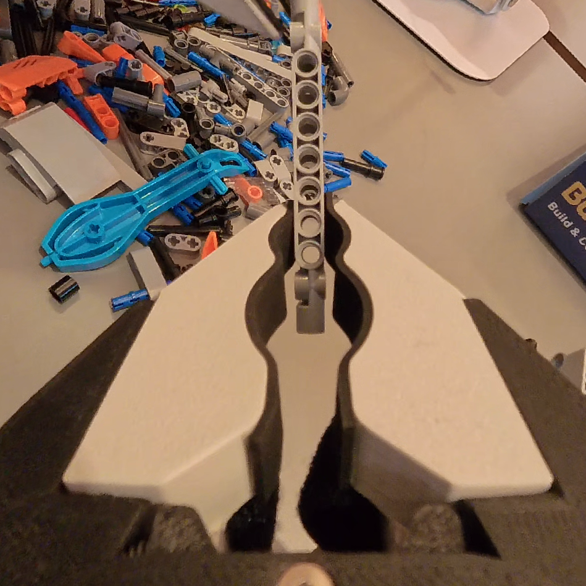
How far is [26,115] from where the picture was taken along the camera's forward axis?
202 mm

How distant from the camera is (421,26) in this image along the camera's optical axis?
350 mm

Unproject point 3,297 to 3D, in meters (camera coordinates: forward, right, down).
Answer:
(0.188, -0.106, 0.001)

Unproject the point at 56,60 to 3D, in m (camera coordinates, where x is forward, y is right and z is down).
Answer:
(0.223, -0.108, -0.107)

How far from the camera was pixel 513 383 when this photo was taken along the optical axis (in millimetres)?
78

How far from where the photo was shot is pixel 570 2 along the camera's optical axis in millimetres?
460

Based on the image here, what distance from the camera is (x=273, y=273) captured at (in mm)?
104

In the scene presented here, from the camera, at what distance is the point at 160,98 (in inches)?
9.21

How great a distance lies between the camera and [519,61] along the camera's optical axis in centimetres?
38.1

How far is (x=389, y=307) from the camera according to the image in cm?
9.3

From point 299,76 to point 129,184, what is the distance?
119 mm

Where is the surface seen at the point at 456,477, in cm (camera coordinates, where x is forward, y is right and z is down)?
(6.6, 2.1, 2.3)

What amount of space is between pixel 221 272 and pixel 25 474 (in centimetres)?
4.8

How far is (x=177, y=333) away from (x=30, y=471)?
0.029 meters

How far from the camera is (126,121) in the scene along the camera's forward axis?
23.3 cm
